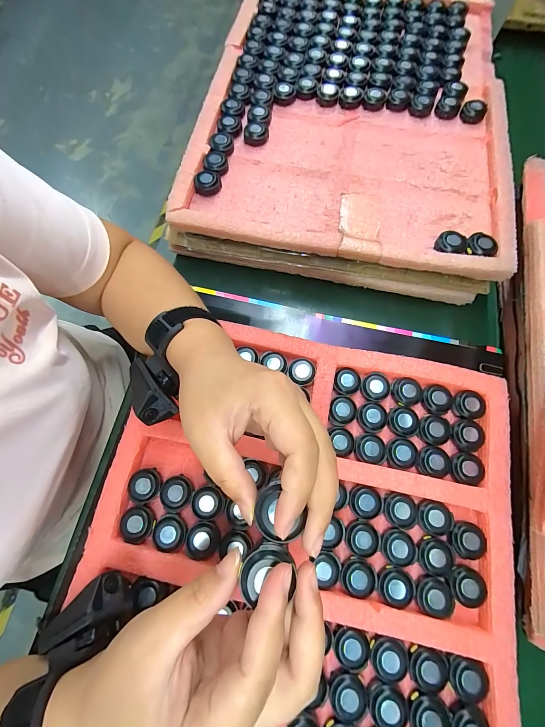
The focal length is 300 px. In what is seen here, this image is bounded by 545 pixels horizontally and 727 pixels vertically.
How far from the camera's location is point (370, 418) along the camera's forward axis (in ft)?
0.974

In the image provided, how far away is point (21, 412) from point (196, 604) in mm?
188

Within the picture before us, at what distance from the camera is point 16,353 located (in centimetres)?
22.8

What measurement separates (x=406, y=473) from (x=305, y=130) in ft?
1.403

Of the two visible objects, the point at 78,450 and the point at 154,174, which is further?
the point at 154,174

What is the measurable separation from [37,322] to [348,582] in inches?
13.25

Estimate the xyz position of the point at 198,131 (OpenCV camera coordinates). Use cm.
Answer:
(-9.0, -28.2, 36.6)

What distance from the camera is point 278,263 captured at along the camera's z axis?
0.361m

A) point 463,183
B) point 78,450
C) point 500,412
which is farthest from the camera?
point 463,183

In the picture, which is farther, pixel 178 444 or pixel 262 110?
pixel 262 110

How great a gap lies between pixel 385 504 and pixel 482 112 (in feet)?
1.632

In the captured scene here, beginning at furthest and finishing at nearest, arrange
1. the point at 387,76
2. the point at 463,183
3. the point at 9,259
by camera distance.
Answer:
the point at 387,76
the point at 463,183
the point at 9,259

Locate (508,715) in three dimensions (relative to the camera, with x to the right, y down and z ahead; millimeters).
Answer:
(178, 265, 226)

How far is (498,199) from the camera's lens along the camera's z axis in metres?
0.341

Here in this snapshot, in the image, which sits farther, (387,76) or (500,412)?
(387,76)

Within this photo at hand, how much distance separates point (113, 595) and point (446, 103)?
0.638 m

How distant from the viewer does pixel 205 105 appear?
386mm

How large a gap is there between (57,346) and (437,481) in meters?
0.357

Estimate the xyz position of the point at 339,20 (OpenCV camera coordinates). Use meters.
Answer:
(0.101, -0.519, 0.456)

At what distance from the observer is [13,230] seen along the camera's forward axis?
0.684ft

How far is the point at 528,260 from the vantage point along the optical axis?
33.1 centimetres

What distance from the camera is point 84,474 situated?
341mm

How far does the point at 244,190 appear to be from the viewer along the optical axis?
0.355 m
